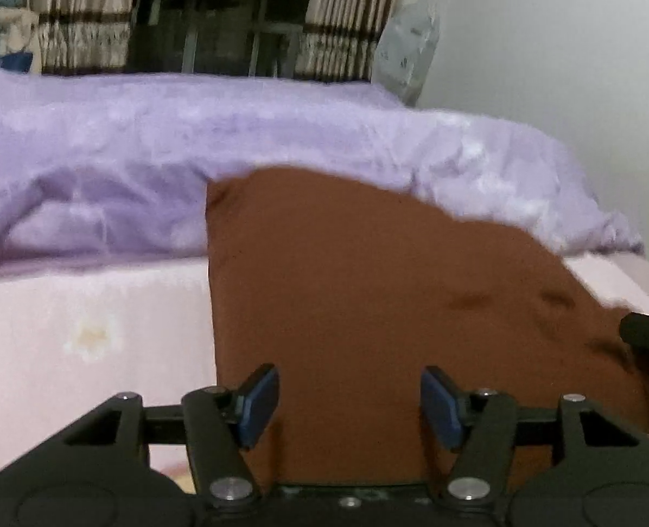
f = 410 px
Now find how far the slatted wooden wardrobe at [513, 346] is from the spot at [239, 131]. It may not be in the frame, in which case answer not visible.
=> not visible
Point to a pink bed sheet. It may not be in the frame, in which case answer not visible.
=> [43, 354]
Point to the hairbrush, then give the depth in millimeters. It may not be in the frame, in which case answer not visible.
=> not visible
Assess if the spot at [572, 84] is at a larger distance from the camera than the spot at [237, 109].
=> Yes.
